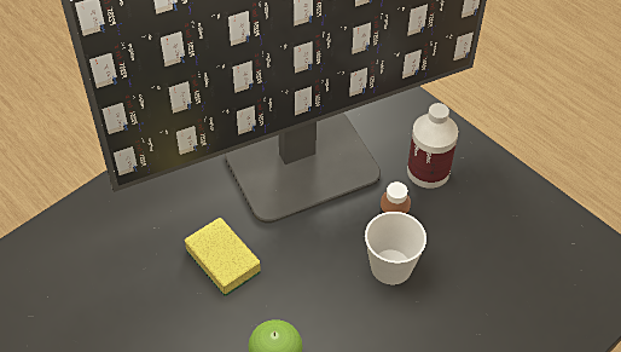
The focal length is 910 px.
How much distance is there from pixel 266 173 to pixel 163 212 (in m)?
0.174

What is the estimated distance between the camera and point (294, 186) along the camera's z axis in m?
1.453

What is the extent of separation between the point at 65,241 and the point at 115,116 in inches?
11.13

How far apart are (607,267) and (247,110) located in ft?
1.925

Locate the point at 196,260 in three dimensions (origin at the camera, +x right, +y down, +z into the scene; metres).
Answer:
(-0.171, 0.126, 1.369)

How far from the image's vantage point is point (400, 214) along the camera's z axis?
1.336m

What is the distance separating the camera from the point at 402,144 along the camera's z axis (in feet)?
4.985

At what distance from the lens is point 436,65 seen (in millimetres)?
1439

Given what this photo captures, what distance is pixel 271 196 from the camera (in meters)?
1.441

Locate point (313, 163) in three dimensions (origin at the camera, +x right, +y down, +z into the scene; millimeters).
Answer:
(5, -20, 1481)

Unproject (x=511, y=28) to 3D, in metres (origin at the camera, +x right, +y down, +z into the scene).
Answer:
(0.630, -0.462, 2.860)

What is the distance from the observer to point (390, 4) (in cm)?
128.3

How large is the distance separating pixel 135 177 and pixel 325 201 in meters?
0.303

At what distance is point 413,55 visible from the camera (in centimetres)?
139.3

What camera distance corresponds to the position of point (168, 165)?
1.336 m

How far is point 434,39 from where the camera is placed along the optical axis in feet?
4.546

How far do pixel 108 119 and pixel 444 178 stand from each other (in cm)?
54.6
